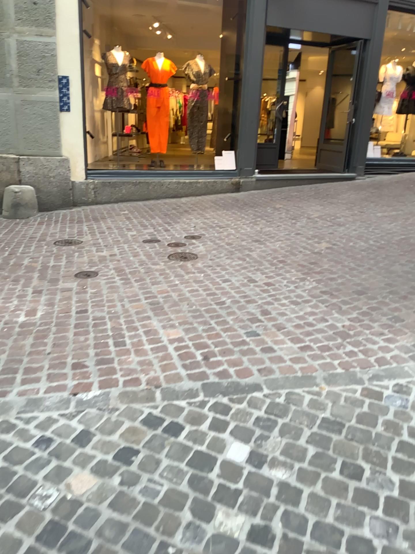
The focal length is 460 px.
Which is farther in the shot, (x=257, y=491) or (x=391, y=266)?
(x=391, y=266)

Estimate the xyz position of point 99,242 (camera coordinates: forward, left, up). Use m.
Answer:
(4.88, 1.14, 0.30)

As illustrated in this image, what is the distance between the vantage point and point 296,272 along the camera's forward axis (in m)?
3.83

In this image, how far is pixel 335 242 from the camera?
4.67 m

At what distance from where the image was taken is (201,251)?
448 centimetres

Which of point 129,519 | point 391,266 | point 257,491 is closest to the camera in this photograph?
point 129,519

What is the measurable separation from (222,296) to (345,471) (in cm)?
176

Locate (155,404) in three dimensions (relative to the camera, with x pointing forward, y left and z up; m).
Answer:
(2.11, 0.24, -0.62)

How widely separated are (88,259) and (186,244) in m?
1.00

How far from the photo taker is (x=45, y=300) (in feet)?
10.9

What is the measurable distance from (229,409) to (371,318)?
4.48 ft

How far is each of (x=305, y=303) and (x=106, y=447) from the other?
1830 mm

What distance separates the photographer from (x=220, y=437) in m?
1.91

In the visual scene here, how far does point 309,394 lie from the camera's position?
7.21ft

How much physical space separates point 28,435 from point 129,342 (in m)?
0.88

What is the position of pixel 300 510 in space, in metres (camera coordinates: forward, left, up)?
(1.58, -0.32, -0.83)

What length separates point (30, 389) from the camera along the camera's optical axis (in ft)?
7.29

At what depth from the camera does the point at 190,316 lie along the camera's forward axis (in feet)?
9.98

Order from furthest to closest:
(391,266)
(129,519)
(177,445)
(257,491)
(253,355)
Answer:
(391,266), (253,355), (177,445), (257,491), (129,519)

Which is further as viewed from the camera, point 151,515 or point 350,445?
point 350,445

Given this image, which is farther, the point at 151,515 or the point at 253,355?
the point at 253,355

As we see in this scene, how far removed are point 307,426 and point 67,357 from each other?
4.38ft

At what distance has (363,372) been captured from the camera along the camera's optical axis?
7.80 ft
